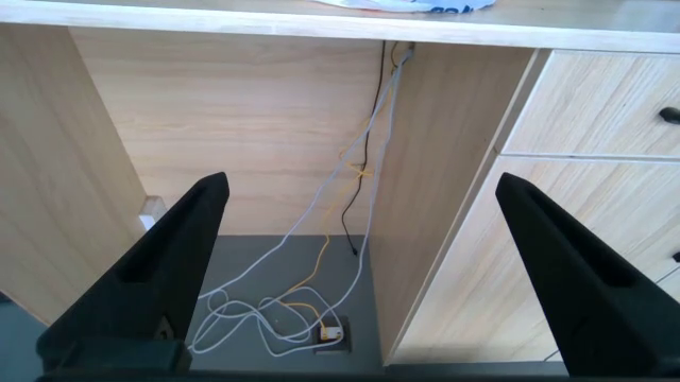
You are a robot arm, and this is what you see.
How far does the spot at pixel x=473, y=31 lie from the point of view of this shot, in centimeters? approximately 30.4 centimeters
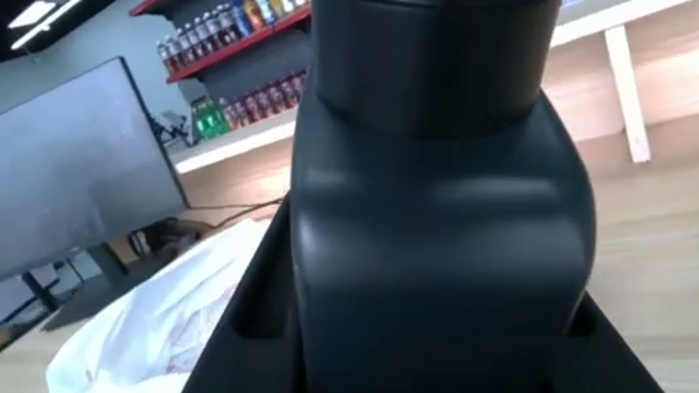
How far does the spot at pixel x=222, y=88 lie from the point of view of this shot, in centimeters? approximately 258.3 centimeters
